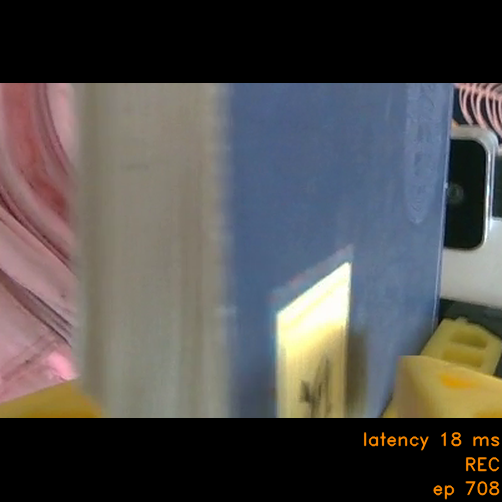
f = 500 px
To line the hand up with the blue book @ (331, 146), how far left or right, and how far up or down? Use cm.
right by 0.7 cm / up by 4.6 cm
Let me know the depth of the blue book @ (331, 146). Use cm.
approximately 7.5 cm
